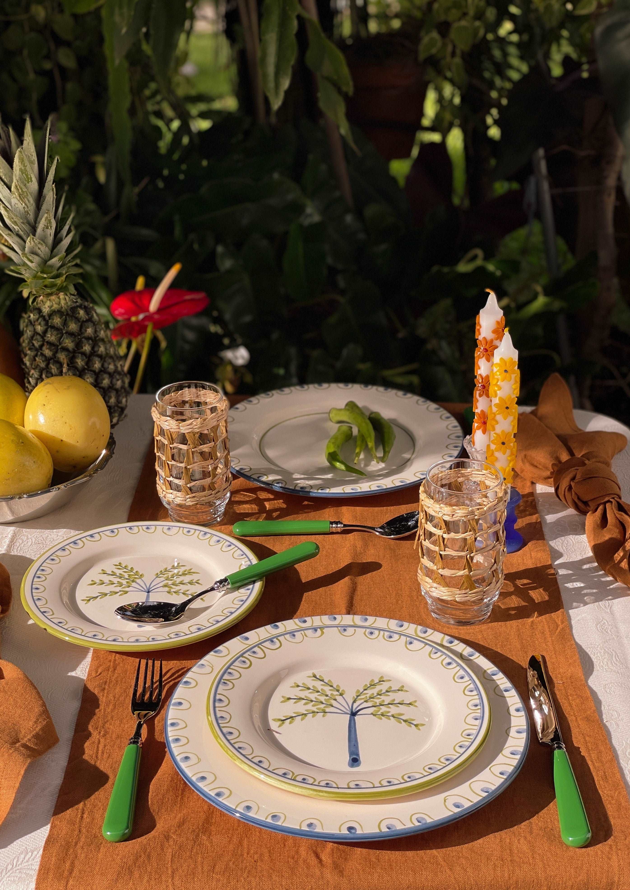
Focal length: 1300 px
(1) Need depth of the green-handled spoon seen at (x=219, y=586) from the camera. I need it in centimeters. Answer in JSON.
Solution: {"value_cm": 121.2}
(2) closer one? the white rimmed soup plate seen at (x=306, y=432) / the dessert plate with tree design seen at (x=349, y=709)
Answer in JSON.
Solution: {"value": "dessert plate with tree design"}
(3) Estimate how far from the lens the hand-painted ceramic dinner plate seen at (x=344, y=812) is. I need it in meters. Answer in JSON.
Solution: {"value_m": 0.952}
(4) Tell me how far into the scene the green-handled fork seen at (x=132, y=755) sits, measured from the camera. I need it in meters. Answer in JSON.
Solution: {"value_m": 1.014}
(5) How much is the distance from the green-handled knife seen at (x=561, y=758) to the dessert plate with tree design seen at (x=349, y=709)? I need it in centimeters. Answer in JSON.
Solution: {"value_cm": 17.4}
